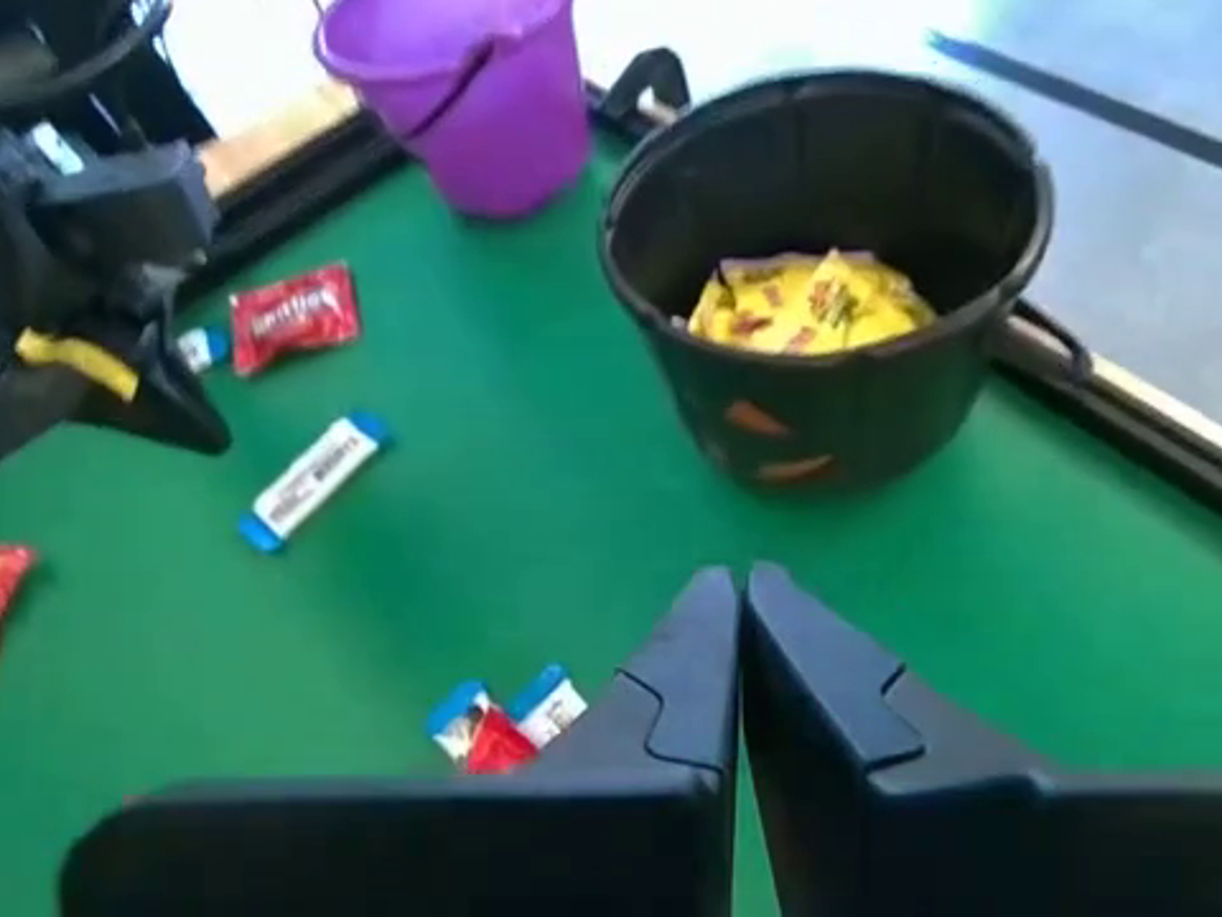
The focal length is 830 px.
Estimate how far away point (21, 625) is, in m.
0.456
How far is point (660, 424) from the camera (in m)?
0.454
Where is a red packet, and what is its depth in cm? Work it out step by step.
Location: (299, 314)
Edge pixels: (235, 337), (354, 299)
Apparent size = sqrt((354 - 235)^2 + (337 - 299)^2) = 125 px
True size: about 8.2 cm
Depth = focal length * true size / apparent size = 830 * 8.2 / 125 = 54.4 cm
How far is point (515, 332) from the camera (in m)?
0.511
